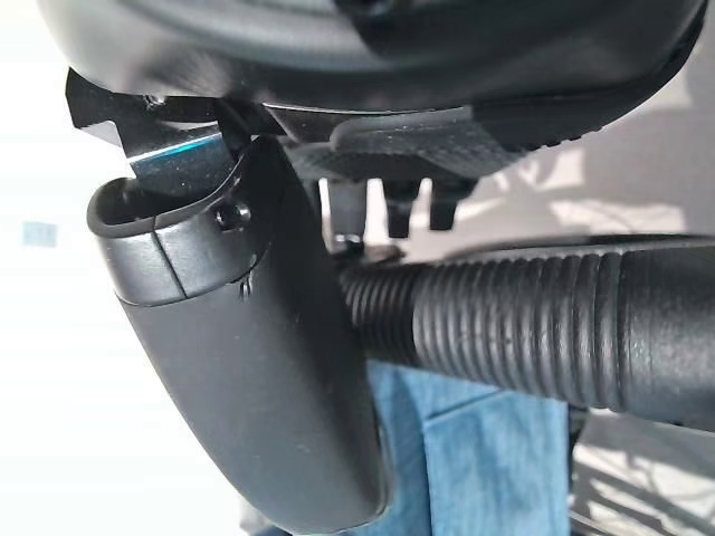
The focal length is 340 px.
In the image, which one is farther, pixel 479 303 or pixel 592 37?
pixel 479 303

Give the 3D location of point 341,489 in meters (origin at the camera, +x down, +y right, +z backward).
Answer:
(0.049, -0.004, -0.079)

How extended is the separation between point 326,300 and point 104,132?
0.160ft

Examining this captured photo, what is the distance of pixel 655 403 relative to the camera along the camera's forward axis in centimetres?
6.1

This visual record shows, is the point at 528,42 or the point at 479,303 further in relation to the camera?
the point at 479,303

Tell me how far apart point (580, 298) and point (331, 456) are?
62mm

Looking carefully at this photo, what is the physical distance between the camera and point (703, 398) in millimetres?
57

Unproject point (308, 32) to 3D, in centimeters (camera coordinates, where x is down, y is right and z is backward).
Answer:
(-2.9, -0.6, -4.0)

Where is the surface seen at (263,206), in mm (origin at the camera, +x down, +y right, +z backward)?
(-13, -17, -61)

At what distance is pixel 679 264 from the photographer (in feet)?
0.205

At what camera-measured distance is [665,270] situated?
0.205ft

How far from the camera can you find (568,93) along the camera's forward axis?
0.050m

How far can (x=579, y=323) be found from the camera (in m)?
0.065

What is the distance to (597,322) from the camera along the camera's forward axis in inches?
2.52

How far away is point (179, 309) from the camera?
62 millimetres

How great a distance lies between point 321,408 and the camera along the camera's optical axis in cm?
7.1

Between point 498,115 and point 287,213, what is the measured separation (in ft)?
0.132

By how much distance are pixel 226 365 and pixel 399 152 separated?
0.176 ft

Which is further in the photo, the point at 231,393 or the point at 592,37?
the point at 231,393

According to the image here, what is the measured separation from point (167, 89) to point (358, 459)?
0.268 ft
